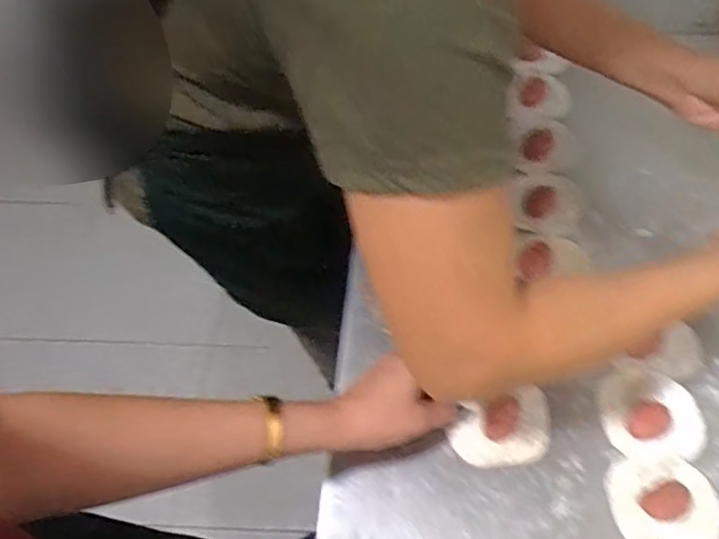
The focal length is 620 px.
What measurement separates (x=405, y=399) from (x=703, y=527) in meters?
0.259

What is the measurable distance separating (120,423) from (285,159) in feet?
0.928

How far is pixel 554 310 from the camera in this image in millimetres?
374

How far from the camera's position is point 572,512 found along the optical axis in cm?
48.8

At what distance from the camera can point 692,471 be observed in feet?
1.593

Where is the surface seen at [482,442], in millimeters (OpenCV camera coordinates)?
(106, 149, 526)

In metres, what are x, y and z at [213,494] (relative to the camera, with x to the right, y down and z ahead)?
(-0.285, 0.444, 1.265)

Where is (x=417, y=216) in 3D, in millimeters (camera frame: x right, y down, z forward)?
(33, -29, 341)

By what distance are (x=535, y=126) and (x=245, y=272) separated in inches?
15.67

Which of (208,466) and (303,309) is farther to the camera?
(303,309)

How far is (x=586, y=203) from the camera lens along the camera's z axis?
66.1 centimetres

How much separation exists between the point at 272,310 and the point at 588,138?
0.484 metres

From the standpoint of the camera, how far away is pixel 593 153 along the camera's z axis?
683mm

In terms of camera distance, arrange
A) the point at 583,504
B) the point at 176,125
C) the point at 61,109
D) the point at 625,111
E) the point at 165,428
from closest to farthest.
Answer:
the point at 165,428
the point at 583,504
the point at 176,125
the point at 625,111
the point at 61,109

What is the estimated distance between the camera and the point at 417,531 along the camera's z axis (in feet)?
1.635

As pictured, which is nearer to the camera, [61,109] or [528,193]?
[528,193]

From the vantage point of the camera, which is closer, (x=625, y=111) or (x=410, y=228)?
(x=410, y=228)

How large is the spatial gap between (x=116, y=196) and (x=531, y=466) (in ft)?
1.606

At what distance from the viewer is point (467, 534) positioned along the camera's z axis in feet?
1.618

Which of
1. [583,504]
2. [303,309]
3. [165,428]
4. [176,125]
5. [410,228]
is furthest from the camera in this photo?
[303,309]

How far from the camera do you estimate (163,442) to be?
398mm

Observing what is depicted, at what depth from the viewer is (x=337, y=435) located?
0.458 metres

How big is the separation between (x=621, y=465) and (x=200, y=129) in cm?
45.7
